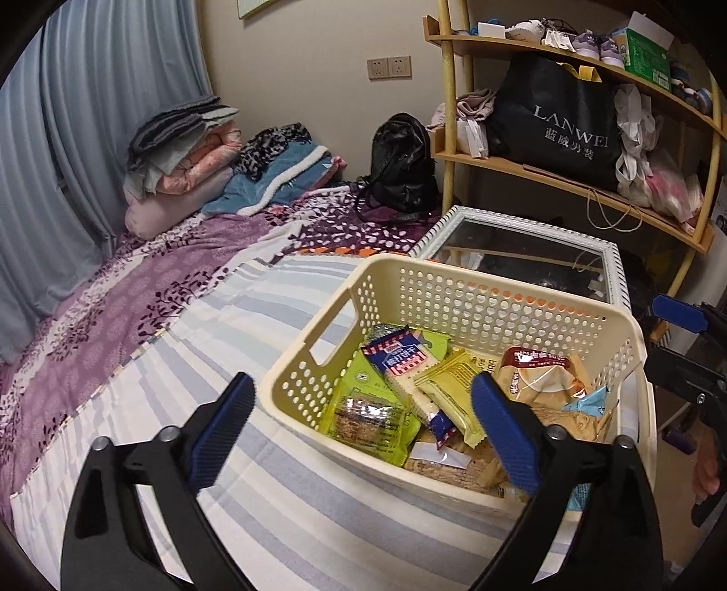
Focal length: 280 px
closest between the spot at (463, 404) and the spot at (565, 158)	the spot at (463, 404)
the spot at (368, 58) range from camera	74.4 cm
range the spot at (338, 448) to the spot at (164, 367)	38.5 cm
measured depth of the spot at (338, 448)	14.3 cm
viewer distance to the spot at (578, 346)	22.0 cm
line length the spot at (330, 408) to the spot at (368, 58)	109.9 cm
measured distance the spot at (463, 404) to the spot at (565, 158)	59.8 cm
the spot at (164, 367) distance to camera	36.7 cm
